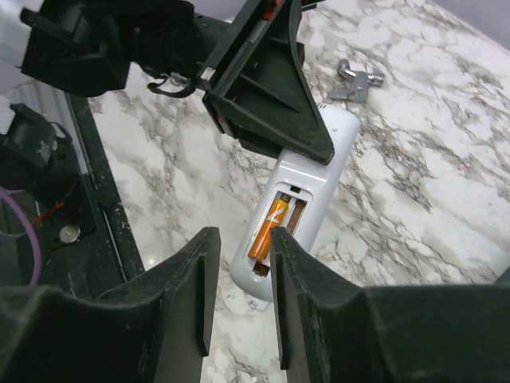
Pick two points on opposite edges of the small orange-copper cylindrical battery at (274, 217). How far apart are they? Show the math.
Actual span ≈ 4.7 cm
Opposite edges: (254, 259), (286, 195)
Span in the image = √((286 − 254)² + (259 − 195)²) = 72 px
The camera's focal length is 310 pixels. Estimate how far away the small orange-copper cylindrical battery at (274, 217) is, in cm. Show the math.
Distance = focal length × actual span ÷ span in the image = 310 × 4.7 ÷ 72 = 20.2 cm
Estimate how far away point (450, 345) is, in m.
0.030
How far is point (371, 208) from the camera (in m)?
0.432
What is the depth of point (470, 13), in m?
0.588
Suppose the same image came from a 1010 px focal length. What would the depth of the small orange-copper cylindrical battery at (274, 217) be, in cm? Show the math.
Distance = focal length × actual span ÷ span in the image = 1010 × 4.7 ÷ 72 = 65.9 cm
